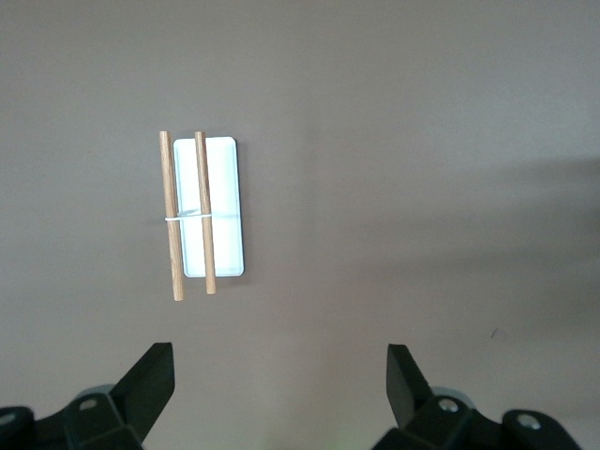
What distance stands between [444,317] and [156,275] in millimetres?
530

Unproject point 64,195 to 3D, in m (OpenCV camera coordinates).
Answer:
(-0.428, -0.060, 0.645)

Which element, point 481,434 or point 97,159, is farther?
point 97,159

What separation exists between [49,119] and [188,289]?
1.258 feet

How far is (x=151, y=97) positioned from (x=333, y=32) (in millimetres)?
326

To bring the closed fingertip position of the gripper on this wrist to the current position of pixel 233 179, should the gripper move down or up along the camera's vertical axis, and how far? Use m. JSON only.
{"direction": "up", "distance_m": 0.148}

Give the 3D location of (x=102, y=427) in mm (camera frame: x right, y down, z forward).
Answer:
(-54, 53, 97)

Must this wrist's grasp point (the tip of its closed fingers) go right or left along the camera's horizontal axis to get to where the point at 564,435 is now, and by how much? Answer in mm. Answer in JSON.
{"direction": "right", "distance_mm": 77}

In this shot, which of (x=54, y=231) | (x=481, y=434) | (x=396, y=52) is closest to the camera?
(x=481, y=434)

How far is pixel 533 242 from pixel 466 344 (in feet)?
0.71

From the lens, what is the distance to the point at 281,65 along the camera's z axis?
606 mm

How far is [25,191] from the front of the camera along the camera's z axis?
646mm

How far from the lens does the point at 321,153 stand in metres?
0.62

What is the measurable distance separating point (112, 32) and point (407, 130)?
1.723 ft

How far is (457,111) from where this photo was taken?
0.61m

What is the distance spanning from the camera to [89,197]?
64.5 cm

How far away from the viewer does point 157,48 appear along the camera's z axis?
608 millimetres

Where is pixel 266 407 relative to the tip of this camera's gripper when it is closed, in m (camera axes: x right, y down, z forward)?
(-0.059, 0.277, 0.523)

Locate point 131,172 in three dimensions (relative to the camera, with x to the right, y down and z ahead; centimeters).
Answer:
(-30.1, -10.0, 63.7)

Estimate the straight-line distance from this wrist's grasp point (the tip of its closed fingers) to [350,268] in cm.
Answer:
49.3

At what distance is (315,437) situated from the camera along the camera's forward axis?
2.273 ft

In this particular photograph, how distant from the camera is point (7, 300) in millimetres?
674

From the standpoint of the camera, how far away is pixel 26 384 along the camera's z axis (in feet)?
2.28

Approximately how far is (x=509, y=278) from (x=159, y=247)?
0.63m

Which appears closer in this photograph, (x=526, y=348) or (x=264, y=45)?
(x=264, y=45)

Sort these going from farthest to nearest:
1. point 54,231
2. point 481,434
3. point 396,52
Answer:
point 54,231 > point 396,52 > point 481,434

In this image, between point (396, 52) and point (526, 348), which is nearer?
point (396, 52)
